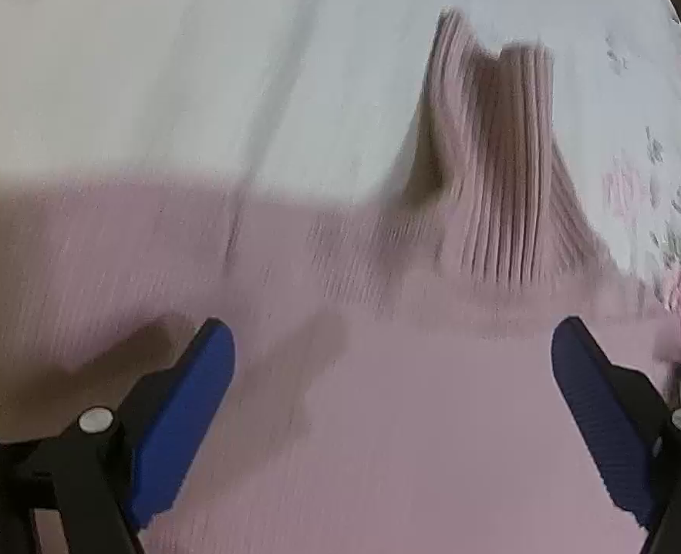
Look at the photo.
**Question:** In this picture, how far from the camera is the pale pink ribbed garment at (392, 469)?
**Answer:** 7.4 in

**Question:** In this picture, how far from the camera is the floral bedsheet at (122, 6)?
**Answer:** 5.3 in

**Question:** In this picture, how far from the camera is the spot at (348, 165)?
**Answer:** 7.6 in

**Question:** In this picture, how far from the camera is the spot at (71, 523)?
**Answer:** 2.3 in

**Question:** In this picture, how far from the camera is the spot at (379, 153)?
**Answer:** 8.0 in

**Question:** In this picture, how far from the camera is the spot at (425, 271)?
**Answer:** 8.3 in

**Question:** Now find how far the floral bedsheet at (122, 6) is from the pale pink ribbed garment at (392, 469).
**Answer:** 8.1 in

